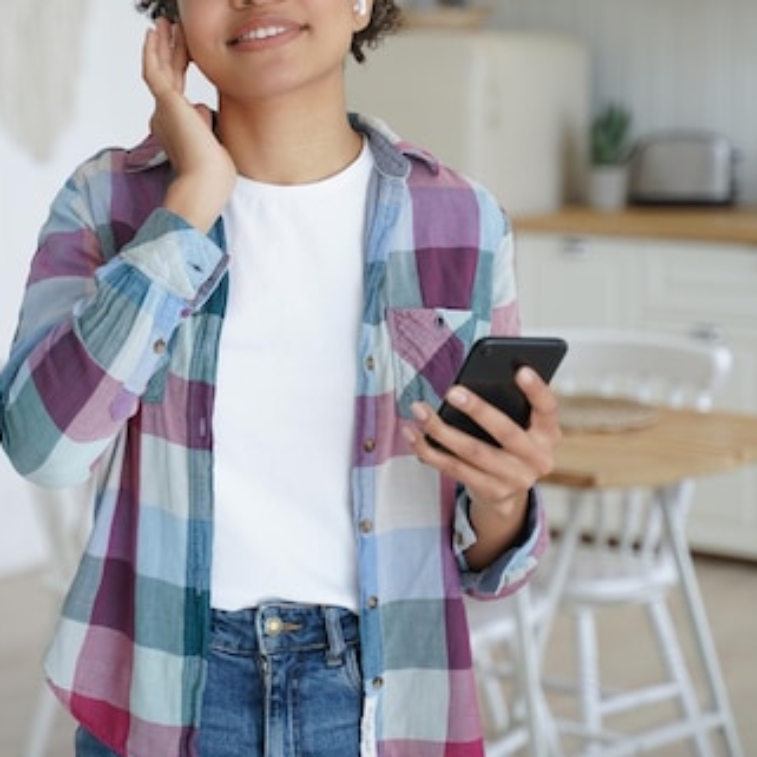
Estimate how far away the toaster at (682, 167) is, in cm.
560.5
